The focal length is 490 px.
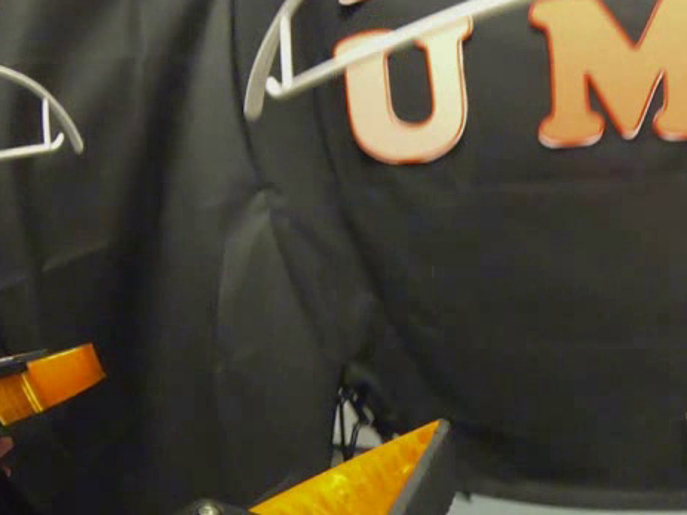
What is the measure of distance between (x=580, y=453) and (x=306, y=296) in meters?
0.787

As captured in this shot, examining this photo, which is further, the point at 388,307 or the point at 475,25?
the point at 388,307

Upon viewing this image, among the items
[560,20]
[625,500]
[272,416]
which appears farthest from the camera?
[272,416]

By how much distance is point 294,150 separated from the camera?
1104 mm

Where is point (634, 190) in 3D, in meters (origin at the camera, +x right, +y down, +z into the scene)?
(0.509, -0.132, 0.717)

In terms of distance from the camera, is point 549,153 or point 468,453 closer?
point 549,153

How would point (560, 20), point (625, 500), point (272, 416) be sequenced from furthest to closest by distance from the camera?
1. point (272, 416)
2. point (625, 500)
3. point (560, 20)

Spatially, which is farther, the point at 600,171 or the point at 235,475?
the point at 235,475

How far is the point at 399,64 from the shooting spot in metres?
0.918

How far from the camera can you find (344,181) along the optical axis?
1.115 meters

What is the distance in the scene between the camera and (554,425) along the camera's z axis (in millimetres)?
971

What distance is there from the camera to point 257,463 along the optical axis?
1.294 metres

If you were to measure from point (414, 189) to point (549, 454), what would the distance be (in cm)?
79.1

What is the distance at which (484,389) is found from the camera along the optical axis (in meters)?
1.042

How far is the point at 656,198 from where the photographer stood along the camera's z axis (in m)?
0.697

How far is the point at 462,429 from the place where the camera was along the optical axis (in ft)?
3.749

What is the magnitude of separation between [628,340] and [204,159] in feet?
3.455

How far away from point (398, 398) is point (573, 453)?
0.481 m

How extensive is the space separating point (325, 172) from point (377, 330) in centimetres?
45.5

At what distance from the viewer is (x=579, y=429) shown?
938 mm

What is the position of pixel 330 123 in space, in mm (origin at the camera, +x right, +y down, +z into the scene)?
(-45, -343, 1081)

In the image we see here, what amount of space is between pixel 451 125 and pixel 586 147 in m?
0.275

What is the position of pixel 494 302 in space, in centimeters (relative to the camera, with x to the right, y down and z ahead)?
(31.0, 10.8, 95.1)
